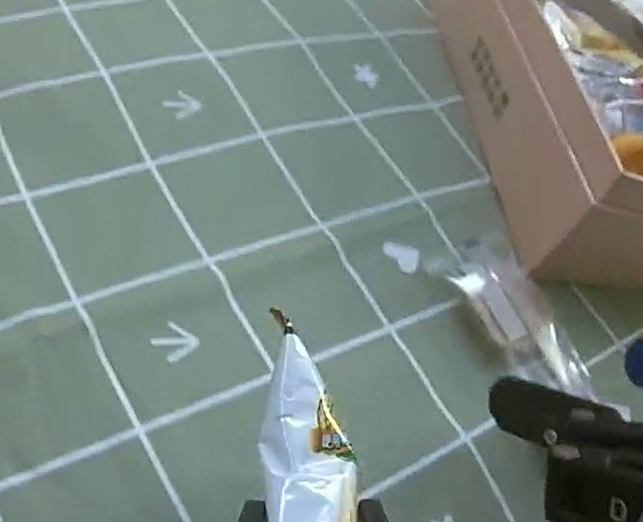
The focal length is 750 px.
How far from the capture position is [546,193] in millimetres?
299

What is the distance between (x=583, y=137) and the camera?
0.281m

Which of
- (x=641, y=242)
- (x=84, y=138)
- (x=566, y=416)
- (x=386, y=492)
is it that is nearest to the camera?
(x=566, y=416)

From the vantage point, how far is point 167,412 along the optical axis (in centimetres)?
21.9

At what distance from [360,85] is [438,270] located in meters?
0.105

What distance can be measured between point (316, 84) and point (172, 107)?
0.236 feet

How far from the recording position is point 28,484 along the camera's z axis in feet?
0.628

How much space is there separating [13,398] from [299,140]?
0.159 m

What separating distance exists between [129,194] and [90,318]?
54 millimetres

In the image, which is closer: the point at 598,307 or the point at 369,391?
the point at 369,391

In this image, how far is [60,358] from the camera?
0.712ft

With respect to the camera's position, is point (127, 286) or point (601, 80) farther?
point (601, 80)

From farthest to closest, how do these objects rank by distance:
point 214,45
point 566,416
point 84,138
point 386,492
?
point 214,45 > point 84,138 > point 386,492 > point 566,416

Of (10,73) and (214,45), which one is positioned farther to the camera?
(214,45)

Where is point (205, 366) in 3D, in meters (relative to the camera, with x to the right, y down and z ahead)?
(-0.037, 0.033, 0.234)

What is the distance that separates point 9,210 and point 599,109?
9.80 inches

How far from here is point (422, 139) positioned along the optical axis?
33.7cm

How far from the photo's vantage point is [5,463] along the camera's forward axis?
19.3cm

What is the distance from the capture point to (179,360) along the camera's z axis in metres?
0.231

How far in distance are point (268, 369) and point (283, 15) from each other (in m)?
0.195

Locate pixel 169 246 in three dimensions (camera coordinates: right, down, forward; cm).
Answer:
(-5.2, -0.5, 25.6)

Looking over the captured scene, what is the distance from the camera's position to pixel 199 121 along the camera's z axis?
0.971ft

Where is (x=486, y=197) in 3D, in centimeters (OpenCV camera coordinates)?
(7.4, -2.9, 32.9)
